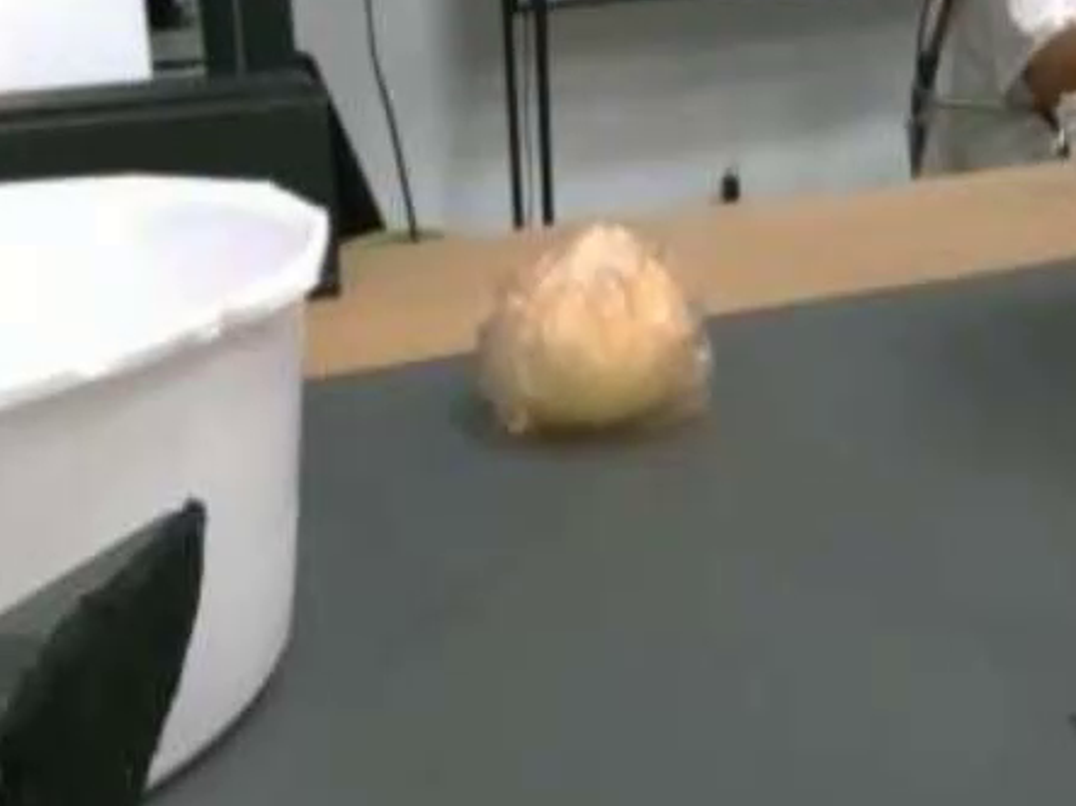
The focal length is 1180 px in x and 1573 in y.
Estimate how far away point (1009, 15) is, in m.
2.17
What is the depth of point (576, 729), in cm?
33.2
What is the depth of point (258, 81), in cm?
72.0
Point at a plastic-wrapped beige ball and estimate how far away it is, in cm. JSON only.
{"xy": [589, 341], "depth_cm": 47.2}
